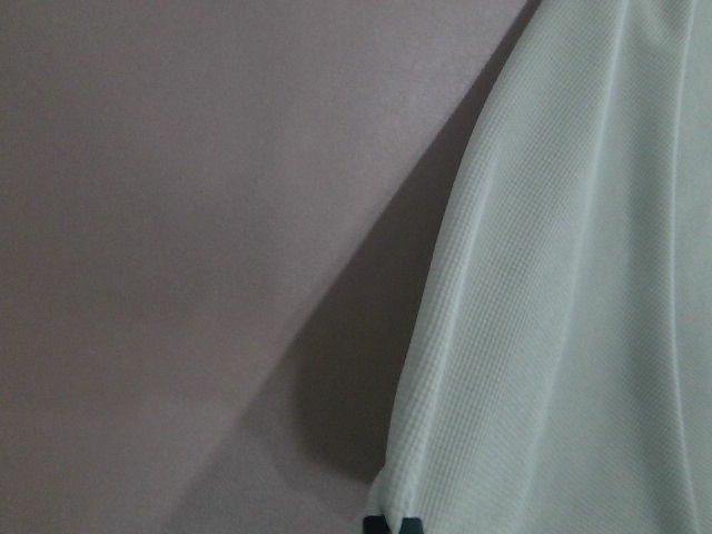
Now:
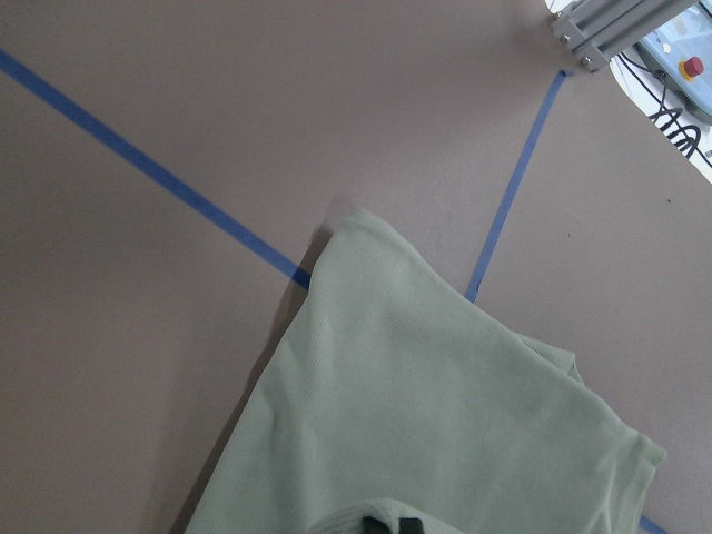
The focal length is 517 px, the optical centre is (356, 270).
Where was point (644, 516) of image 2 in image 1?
out of view
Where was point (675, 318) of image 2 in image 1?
out of view
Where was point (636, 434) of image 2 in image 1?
out of view
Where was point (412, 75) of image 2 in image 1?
out of view
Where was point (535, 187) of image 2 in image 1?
out of view
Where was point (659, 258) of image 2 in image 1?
out of view
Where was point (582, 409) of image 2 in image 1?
out of view
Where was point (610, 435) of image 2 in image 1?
out of view
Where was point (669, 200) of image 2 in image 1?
out of view
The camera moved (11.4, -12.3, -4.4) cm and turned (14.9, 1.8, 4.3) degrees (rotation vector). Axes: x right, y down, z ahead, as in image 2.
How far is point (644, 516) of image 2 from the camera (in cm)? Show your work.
In image 1: out of view, so can't triangulate
Estimated depth ≈ 42.9 cm
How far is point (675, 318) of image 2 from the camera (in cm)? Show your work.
In image 1: out of view, so can't triangulate
Estimated depth ≈ 51.8 cm
